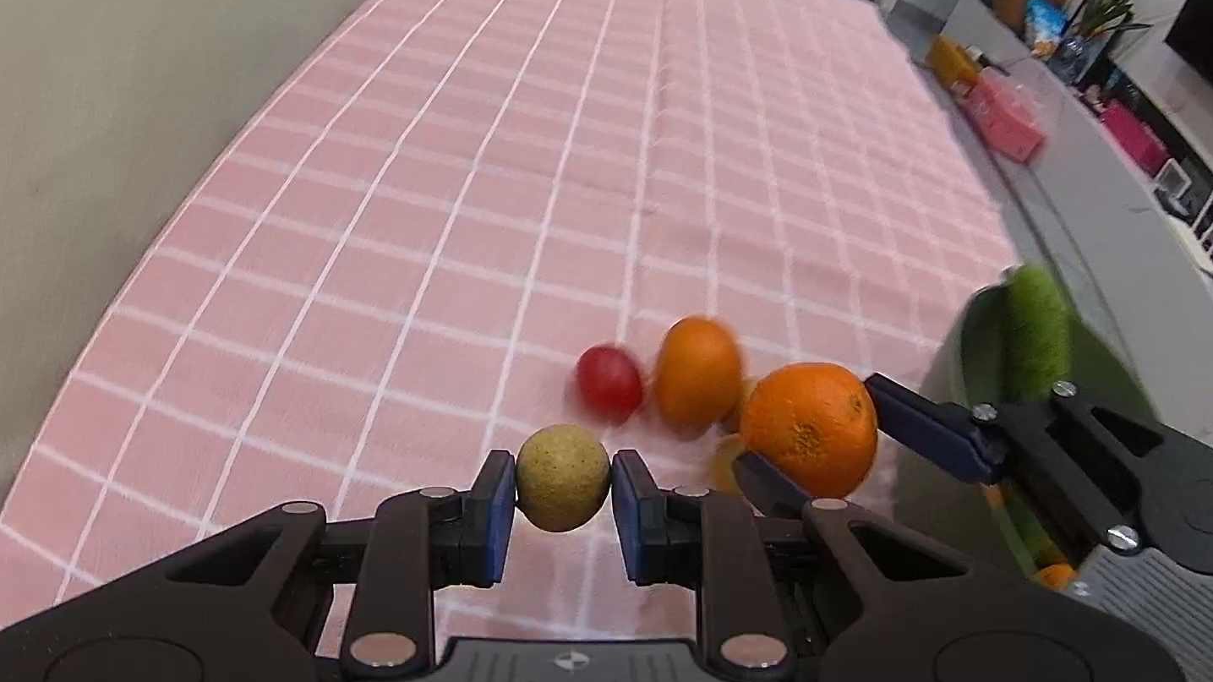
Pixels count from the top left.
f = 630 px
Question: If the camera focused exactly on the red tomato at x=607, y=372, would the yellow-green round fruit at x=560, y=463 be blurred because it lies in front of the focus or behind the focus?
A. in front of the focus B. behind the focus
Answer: A. in front of the focus

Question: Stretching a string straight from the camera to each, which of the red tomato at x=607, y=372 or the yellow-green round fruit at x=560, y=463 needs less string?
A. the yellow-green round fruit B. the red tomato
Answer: A. the yellow-green round fruit

